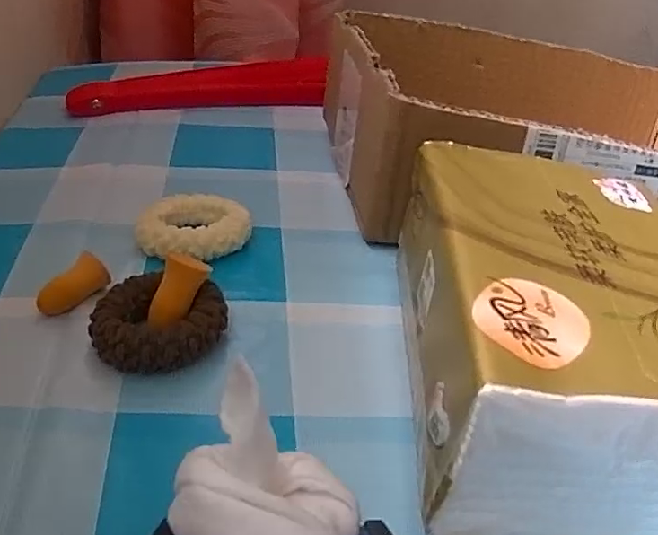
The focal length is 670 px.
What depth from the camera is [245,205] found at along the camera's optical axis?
0.310 meters

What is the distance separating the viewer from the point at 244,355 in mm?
224

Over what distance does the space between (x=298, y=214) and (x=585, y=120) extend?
0.698 ft

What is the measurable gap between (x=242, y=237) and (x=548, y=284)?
0.458 ft

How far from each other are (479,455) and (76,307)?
6.27 inches

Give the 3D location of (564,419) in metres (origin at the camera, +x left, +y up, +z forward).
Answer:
(-0.053, -0.032, 0.140)

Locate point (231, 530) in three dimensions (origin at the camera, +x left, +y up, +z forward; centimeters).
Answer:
(1.9, -5.1, 12.2)

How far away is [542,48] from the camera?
14.68 inches

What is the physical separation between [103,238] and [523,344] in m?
0.192

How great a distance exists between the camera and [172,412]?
0.199 meters

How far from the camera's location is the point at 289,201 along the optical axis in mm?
317

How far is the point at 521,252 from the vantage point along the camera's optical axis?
0.181 metres

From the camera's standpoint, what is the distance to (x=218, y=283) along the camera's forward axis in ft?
0.840

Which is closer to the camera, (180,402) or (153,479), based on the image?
(153,479)

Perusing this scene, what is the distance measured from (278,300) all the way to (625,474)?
5.64 inches

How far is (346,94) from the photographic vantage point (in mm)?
323

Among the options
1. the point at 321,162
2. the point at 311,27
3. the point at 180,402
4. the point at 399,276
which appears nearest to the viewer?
the point at 180,402

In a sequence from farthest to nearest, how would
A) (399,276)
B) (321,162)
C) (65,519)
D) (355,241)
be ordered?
(321,162), (355,241), (399,276), (65,519)

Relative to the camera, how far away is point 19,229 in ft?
0.910

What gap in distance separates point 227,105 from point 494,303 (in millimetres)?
296

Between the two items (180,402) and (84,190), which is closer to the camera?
(180,402)

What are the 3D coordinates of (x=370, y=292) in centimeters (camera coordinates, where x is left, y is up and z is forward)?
(-1.6, -0.9, 26.2)
